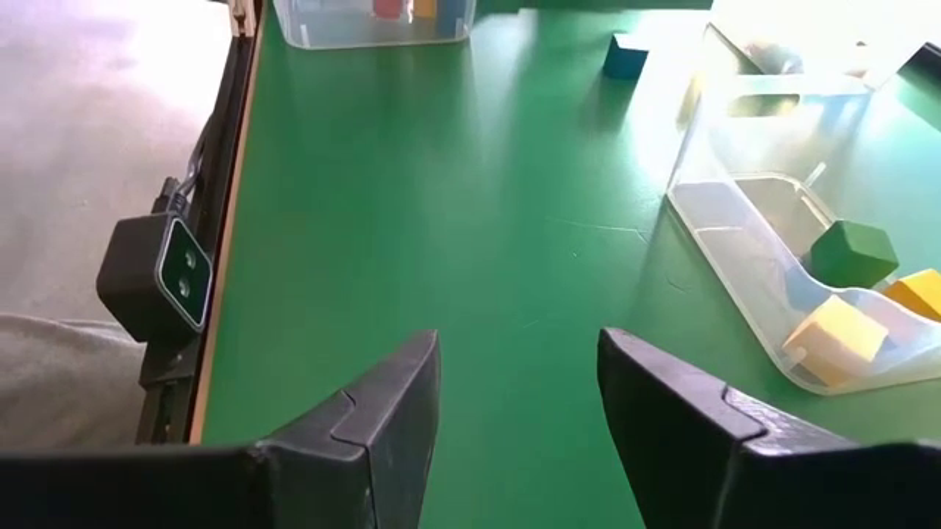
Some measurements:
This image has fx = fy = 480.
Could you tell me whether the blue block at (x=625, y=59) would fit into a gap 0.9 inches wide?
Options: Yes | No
No
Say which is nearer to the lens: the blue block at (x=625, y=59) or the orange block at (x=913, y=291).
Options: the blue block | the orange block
the orange block
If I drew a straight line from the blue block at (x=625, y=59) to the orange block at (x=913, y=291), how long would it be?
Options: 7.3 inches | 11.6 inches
11.6 inches
